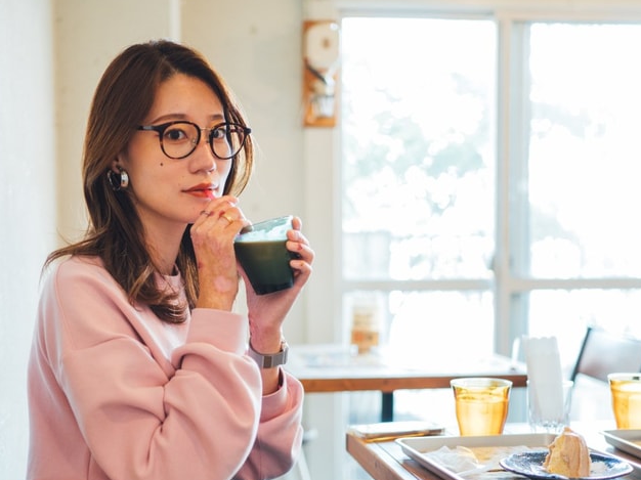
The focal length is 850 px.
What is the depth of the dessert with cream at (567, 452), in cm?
109.2
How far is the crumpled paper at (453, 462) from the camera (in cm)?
119.5
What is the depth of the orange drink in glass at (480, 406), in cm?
140.6
